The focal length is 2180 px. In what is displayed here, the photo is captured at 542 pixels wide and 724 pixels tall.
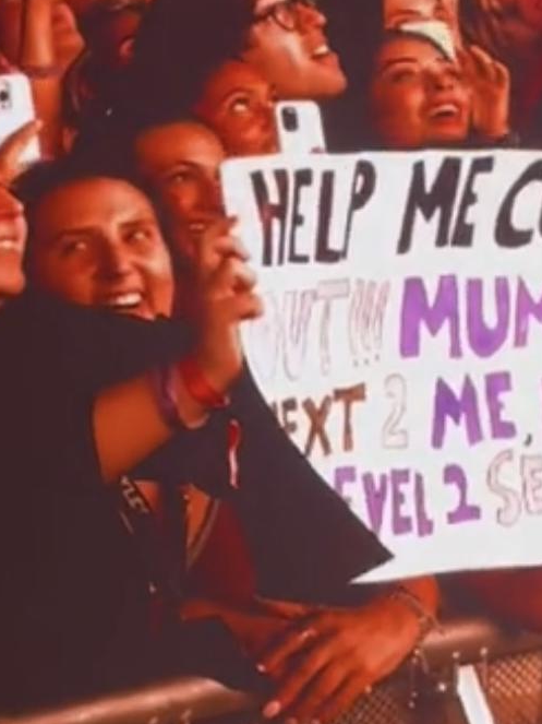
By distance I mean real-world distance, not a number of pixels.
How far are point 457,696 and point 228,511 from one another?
336 millimetres

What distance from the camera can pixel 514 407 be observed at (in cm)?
235

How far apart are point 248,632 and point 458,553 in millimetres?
291

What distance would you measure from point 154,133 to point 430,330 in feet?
1.31

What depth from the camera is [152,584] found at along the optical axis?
205 centimetres

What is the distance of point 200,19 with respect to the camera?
6.89 ft

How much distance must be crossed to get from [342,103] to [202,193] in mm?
195

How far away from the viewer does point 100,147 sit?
6.65 feet

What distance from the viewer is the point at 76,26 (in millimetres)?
2020

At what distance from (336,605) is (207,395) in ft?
0.88

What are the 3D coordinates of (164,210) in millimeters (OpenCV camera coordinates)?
(-101, -144, 2066)

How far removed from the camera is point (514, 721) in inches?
91.7

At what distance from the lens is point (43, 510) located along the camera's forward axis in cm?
199

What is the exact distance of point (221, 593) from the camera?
6.89 feet

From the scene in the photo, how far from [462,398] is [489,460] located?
78mm

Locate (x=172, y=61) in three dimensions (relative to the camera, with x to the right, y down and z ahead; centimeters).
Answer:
(-9, -28, 207)

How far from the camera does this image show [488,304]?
7.63ft

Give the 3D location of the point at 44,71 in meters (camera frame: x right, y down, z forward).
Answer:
(-0.21, -0.26, 1.99)
